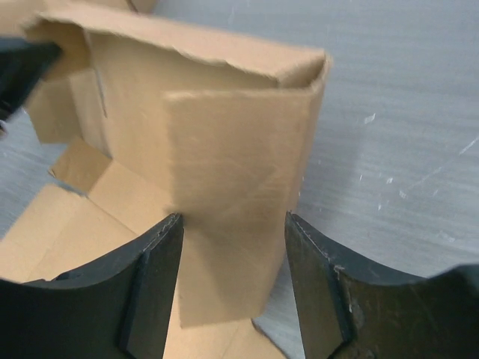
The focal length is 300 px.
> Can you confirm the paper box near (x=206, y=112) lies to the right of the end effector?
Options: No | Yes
No
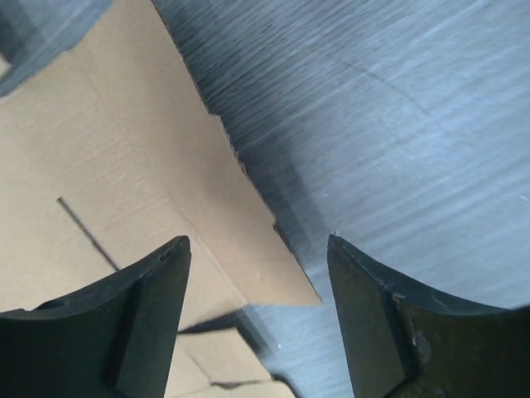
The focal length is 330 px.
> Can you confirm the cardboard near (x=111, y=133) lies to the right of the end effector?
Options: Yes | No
No
